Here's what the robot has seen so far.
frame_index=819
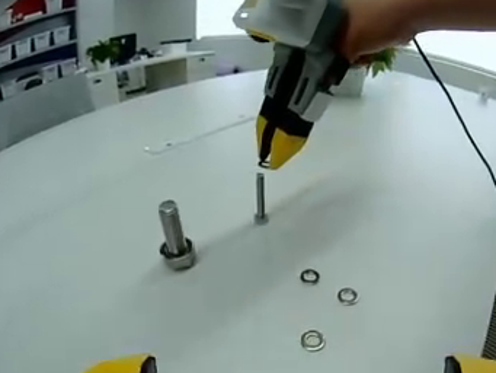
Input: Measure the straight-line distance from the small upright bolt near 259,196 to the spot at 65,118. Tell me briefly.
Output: Estimated: 90.1 centimetres.
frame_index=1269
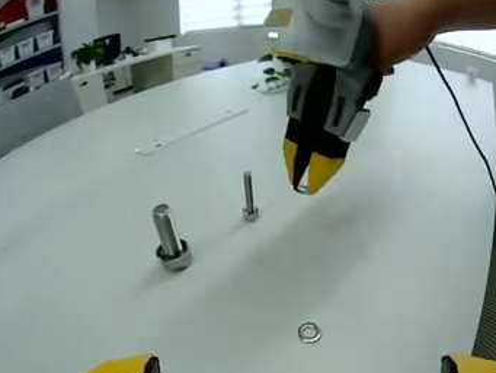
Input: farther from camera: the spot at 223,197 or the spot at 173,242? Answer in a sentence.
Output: My answer is the spot at 223,197.
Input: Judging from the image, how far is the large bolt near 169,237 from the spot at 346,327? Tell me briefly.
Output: approx 17.8 centimetres
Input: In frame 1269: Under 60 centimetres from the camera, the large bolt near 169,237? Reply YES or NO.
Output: YES
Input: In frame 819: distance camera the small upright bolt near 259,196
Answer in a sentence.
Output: It's about 33.7 centimetres away.
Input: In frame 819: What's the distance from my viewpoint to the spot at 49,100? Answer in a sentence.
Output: The spot at 49,100 sits about 87.0 centimetres away.
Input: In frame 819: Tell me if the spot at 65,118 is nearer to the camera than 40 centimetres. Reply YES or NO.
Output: NO
